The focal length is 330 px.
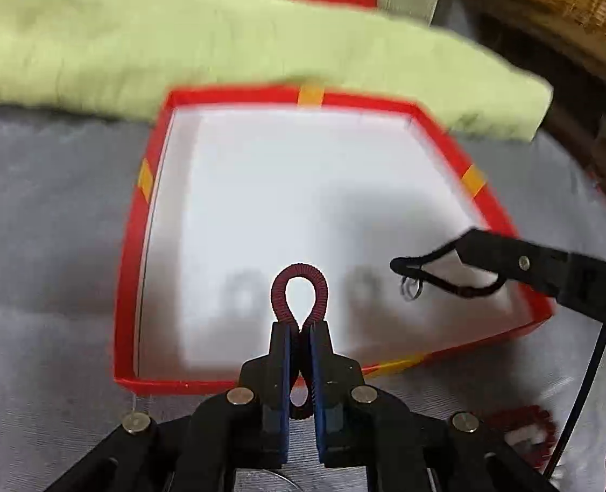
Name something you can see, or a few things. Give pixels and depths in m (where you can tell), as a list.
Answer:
- red box [129,254]: 0.168 m
- dark red coil band [300,289]
- green cushion [198,43]: 0.258 m

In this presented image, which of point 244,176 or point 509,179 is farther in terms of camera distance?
point 509,179

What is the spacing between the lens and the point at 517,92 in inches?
13.73

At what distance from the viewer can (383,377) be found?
16.7 centimetres

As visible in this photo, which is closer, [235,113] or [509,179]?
[235,113]

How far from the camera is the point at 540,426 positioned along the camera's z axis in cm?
14.5

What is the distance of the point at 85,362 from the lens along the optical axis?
0.476ft

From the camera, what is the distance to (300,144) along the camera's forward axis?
28.0 centimetres

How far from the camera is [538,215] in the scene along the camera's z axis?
11.84 inches

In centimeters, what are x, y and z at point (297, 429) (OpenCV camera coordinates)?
(-0.2, 9.0, 14.5)

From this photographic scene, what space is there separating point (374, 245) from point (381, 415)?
15.8 centimetres

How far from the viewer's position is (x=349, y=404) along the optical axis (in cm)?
7.5

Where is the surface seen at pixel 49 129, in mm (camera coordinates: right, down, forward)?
(-271, -126, 261)

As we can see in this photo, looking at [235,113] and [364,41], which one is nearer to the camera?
[235,113]

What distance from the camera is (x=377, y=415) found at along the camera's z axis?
0.229 feet

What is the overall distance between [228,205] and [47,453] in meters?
0.198

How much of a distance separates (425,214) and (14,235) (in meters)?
0.325

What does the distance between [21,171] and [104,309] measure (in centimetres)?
18.9
